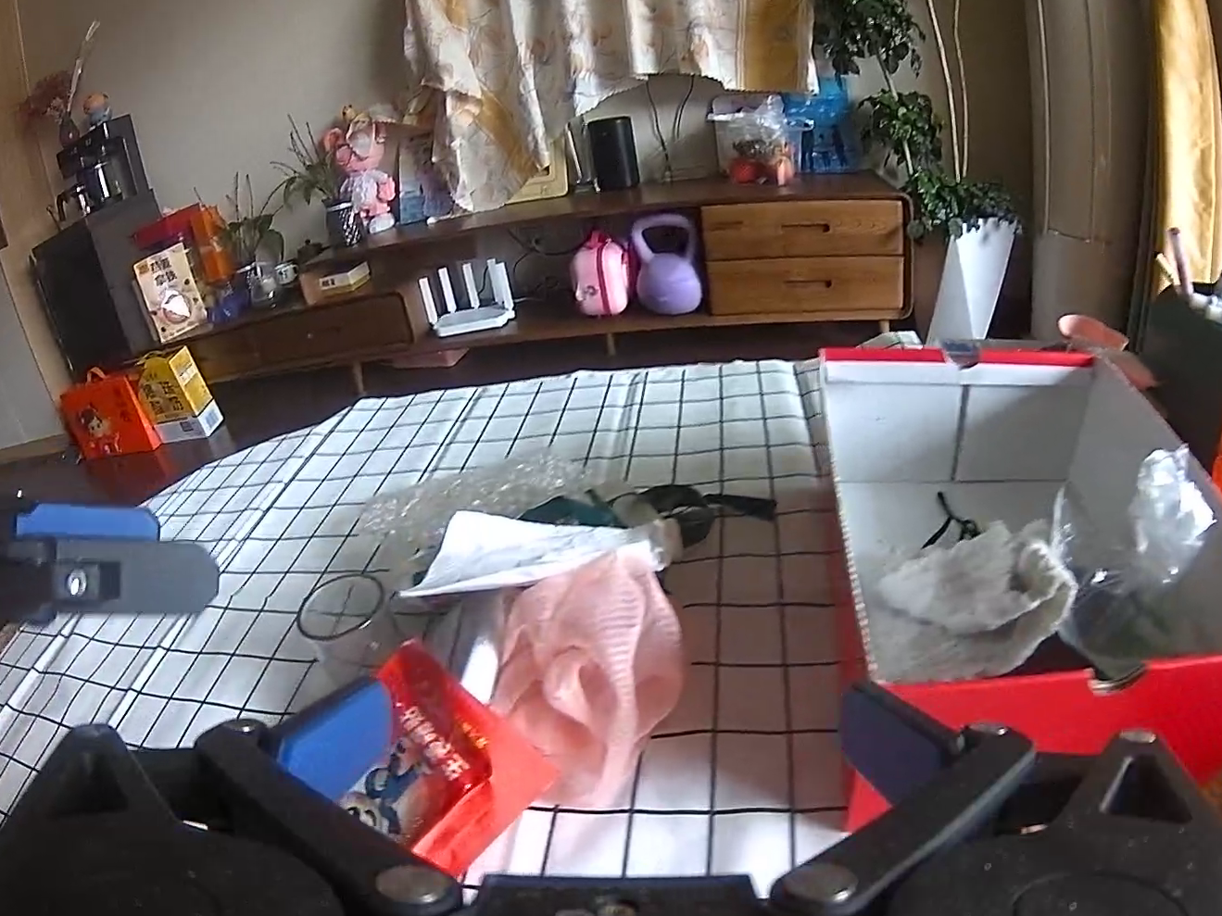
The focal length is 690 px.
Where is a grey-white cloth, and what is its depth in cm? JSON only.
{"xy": [965, 609], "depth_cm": 30.8}
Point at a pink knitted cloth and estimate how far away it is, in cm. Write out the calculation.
Location: (595, 655)
Opposite edges: (537, 584), (641, 749)
Apparent span = √((641 - 537)² + (749 - 584)²) = 195 px
Actual span ≈ 9.2 cm
Depth = focal length × actual span / apparent span = 690 × 9.2 / 195 = 32.6 cm
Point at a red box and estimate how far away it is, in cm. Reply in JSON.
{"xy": [1012, 430], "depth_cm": 43.7}
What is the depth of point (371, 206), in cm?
189.7
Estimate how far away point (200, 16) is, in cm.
158.5
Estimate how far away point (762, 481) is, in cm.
52.5
